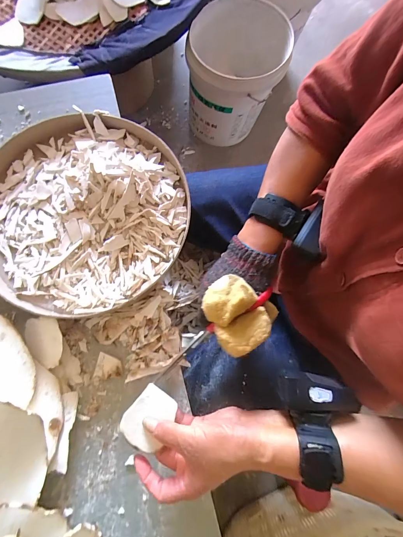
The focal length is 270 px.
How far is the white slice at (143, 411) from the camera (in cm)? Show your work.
Edges: (171, 397), (131, 445)
True size ≈ 7.1 cm
Apparent size = √((171 − 131)² + (445 − 397)²) = 62 px
Distance = focal length × true size ÷ apparent size = 270 × 7.1 ÷ 62 = 30.9 cm
